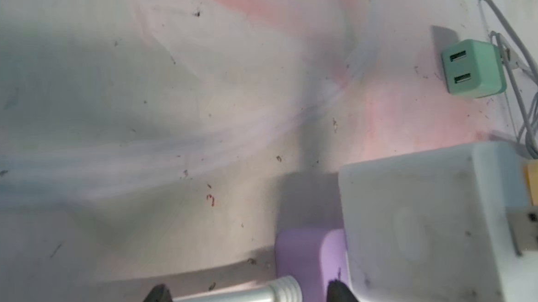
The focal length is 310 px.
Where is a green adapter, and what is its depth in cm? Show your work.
Pixel: (471, 60)
Opposite edges: (444, 74), (502, 62)
Size in the image = √((502 − 444)² + (74 − 62)²) = 59 px
Physical size ≈ 4.9 cm
Depth = focal length × physical size / size in the image = 310 × 4.9 / 59 = 25.7 cm
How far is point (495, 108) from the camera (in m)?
0.308
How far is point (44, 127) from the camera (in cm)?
10.9
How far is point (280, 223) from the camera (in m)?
0.151
